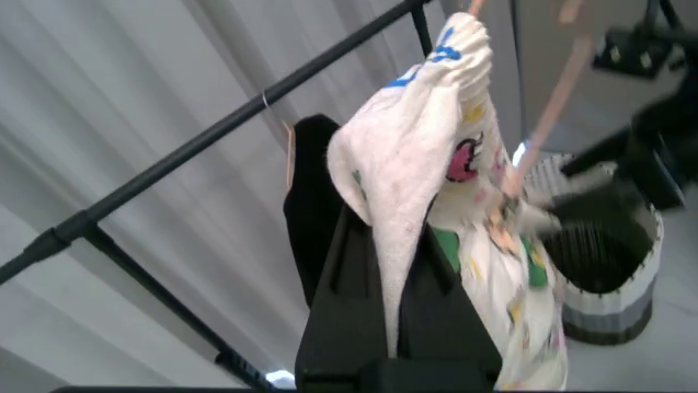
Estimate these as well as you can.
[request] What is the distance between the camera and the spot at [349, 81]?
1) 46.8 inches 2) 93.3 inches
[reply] 1
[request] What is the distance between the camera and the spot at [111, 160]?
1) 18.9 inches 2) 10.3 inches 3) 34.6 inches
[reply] 3
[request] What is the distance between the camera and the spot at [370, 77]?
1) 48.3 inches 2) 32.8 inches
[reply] 1
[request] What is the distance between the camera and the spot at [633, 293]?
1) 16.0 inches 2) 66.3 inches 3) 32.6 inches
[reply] 3
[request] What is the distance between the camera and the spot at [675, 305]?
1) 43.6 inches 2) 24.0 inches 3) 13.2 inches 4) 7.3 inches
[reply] 1
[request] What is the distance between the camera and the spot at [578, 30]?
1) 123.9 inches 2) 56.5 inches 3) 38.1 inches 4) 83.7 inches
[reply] 2
